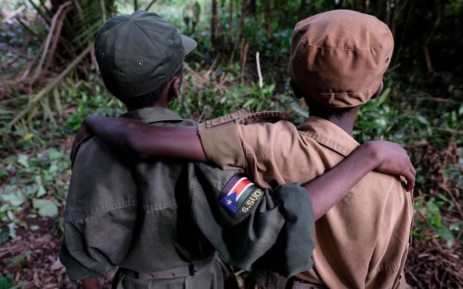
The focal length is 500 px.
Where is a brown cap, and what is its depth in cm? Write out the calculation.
Location: (340, 56)
Edge pixels: (290, 73), (392, 39)
Size in pixels = √((392 − 290)² + (73 − 39)²) = 108 px
Actual size ≈ 19.3 cm
Distance from the camera = focal length × actual size / size in pixels = 500 × 19.3 / 108 = 89.4 cm
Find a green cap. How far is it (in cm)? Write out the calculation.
Location: (139, 52)
Edge pixels: (99, 67), (189, 37)
Size in pixels = √((189 − 99)² + (67 − 37)²) = 95 px
Actual size ≈ 17.6 cm
Distance from the camera = focal length × actual size / size in pixels = 500 × 17.6 / 95 = 92.6 cm
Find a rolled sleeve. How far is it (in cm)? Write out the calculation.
Location: (256, 225)
Edge pixels: (193, 197), (313, 249)
Size in pixels = √((313 − 193)² + (249 − 197)²) = 131 px
Actual size ≈ 22.1 cm
Distance from the camera = focal length × actual size / size in pixels = 500 × 22.1 / 131 = 84.4 cm
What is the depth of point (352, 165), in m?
0.884
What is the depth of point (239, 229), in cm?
86.6
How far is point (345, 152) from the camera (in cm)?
92.0
